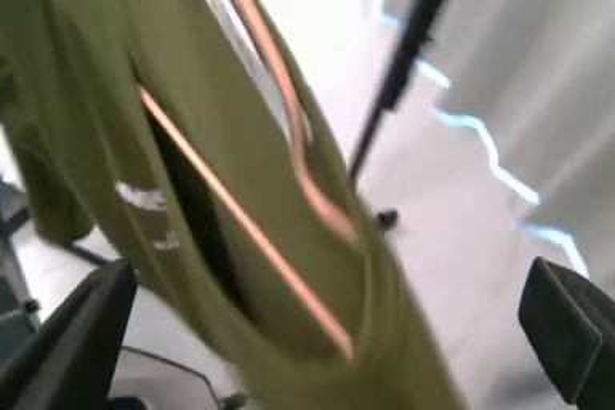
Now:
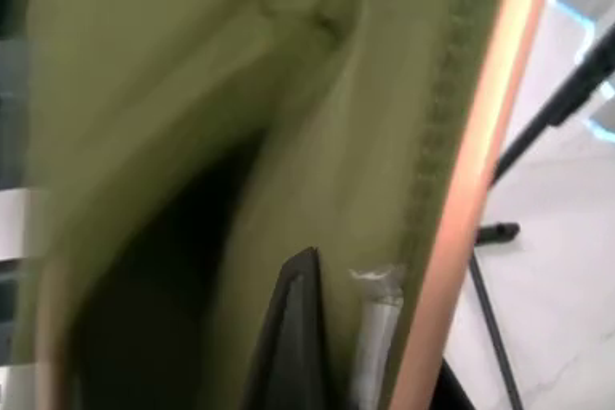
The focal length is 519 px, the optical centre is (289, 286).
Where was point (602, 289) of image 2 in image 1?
[482, 250]
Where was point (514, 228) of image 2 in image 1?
[393, 214]
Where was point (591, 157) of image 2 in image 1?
[444, 141]
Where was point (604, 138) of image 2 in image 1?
[452, 122]
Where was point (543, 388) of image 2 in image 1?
[454, 350]
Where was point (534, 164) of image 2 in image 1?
[397, 156]
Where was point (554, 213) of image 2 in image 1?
[425, 195]
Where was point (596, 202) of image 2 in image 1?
[458, 178]
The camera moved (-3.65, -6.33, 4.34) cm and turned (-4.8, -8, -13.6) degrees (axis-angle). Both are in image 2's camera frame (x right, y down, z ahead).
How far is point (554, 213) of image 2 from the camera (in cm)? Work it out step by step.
Same point in image 1: (425, 195)
Lens distortion: small
Corrected for the turn = (425, 195) rotated by (4.8, 8, 13.6) degrees = (533, 190)
Parallax in y = 190 - 213 = -23 px
Pixels from centre = 190 - 286 = -96 px
Depth = (focal length * move down - pixels from centre * move ahead) / parallax = (519 * (-6.33) - (-96) * 4.34) / (-23) = (-3285.27 - (-416.64)) / (-23) = -2868.63 / (-23) = 124.7 cm
